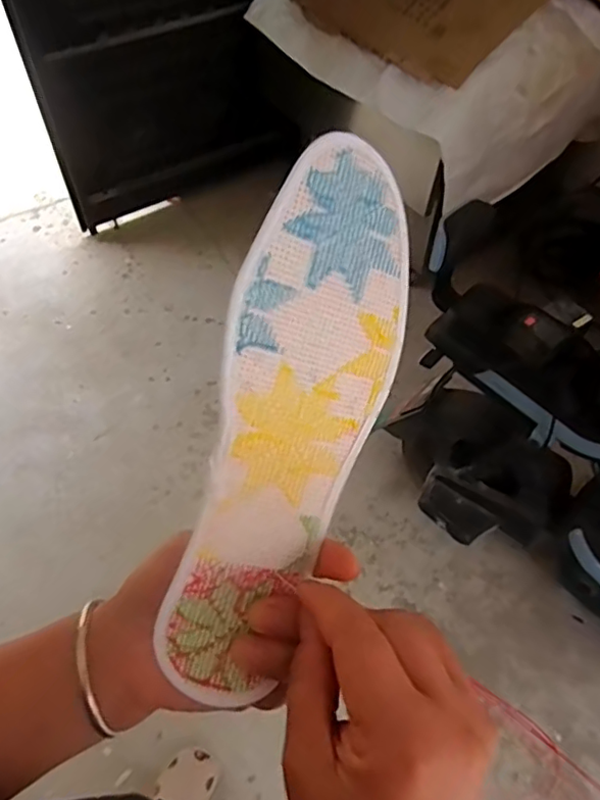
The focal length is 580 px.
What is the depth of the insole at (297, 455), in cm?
25.6
